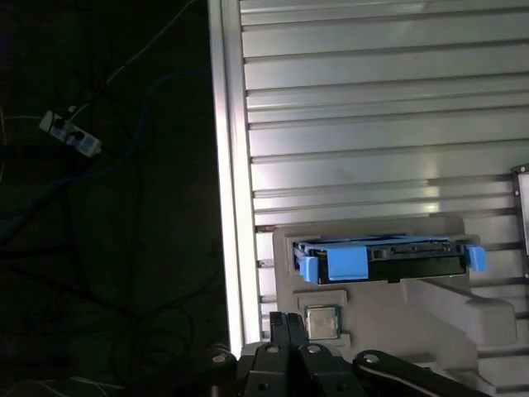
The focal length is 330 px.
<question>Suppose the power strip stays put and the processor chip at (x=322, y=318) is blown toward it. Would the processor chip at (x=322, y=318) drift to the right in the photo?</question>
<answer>No.</answer>
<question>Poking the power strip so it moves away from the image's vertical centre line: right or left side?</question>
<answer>Right.</answer>
